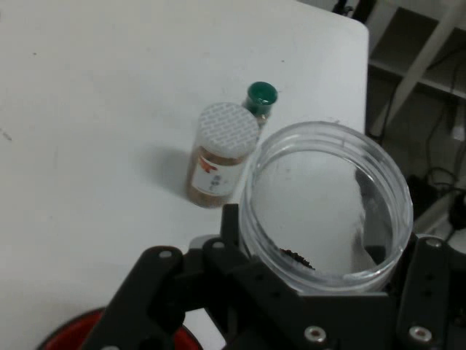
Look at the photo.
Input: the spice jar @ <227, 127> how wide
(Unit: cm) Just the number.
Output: 5.5
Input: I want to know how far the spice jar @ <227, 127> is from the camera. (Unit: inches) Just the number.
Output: 17.5
